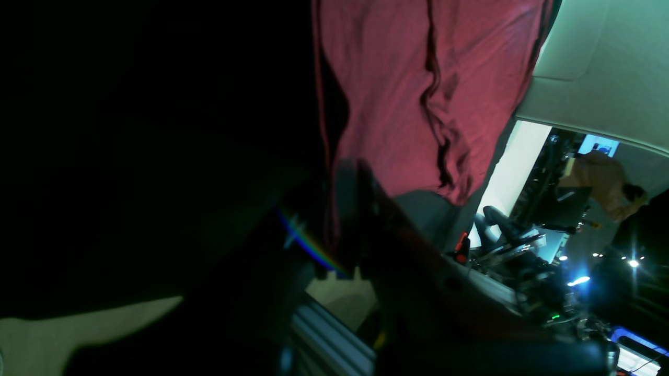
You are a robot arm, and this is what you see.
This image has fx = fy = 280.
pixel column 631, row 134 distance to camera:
60.6 centimetres
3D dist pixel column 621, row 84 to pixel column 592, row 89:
4.8 centimetres
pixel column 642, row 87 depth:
59.3 centimetres
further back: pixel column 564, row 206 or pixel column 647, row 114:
pixel column 564, row 206
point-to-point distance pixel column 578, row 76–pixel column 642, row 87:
12.0 centimetres
